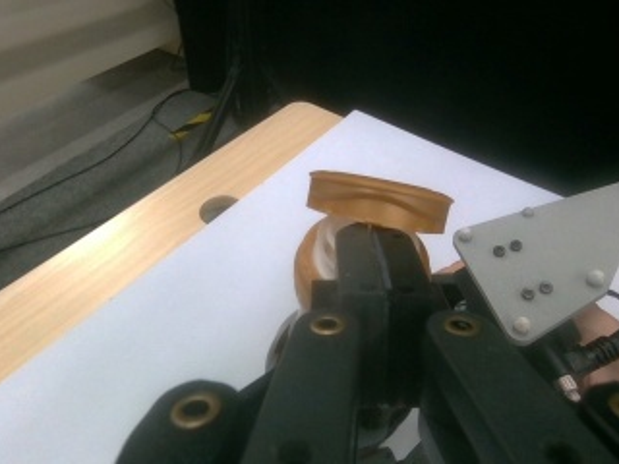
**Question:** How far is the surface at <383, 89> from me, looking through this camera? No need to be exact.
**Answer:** 107 centimeters from the camera.

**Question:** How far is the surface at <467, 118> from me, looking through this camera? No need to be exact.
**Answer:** 93 centimeters from the camera.

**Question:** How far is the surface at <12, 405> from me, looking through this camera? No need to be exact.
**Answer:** 31 centimeters from the camera.

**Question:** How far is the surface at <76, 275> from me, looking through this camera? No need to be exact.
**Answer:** 42 centimeters from the camera.

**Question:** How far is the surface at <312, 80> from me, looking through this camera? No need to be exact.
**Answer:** 126 centimeters from the camera.

